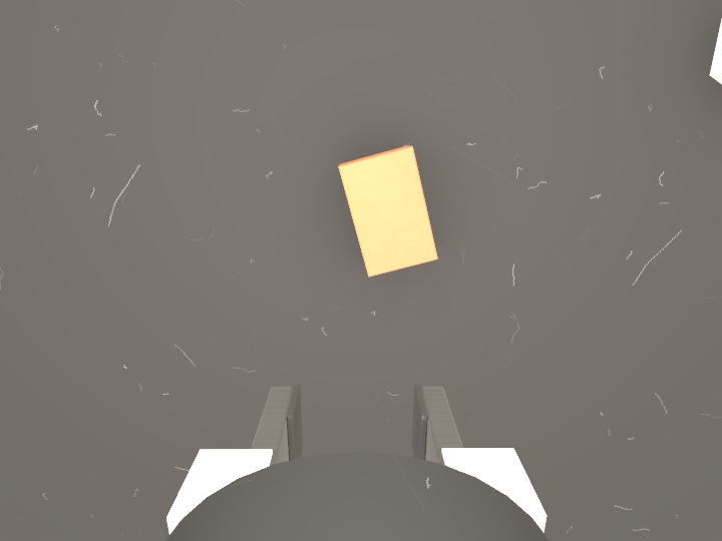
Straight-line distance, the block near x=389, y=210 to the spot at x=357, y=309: 55 millimeters.
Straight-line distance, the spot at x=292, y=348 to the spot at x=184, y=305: 55 millimeters.
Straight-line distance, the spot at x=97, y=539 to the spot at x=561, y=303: 284 millimeters.
